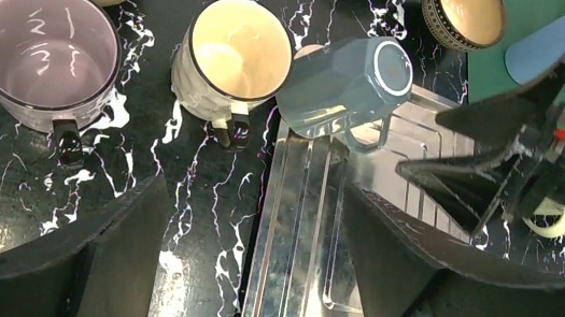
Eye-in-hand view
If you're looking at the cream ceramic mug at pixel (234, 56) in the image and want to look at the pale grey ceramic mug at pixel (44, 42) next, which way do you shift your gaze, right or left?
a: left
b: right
a: left
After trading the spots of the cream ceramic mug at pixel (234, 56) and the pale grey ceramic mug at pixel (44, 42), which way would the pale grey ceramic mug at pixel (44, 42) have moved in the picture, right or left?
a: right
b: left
a: right
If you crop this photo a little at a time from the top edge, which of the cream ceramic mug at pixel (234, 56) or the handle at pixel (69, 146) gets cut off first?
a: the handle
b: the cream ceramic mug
b: the cream ceramic mug
